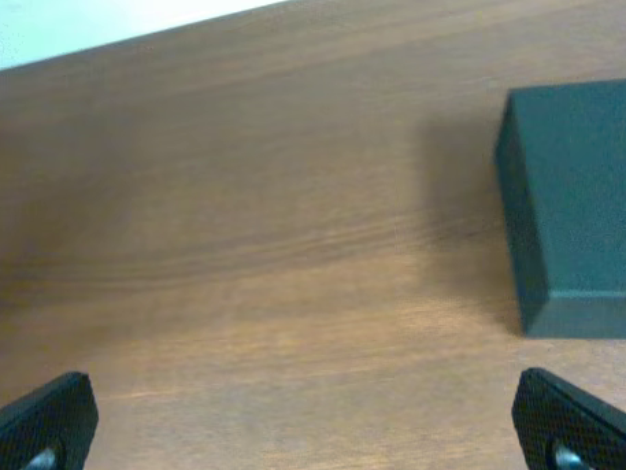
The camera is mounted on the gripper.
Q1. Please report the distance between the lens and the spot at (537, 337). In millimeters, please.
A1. 340 millimeters

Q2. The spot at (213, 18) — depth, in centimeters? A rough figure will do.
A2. 64 centimeters

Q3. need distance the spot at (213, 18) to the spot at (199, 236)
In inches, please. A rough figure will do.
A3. 15 inches

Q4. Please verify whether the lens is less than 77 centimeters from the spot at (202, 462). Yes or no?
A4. yes

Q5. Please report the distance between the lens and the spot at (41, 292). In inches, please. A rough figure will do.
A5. 18 inches

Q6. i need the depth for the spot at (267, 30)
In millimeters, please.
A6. 600 millimeters

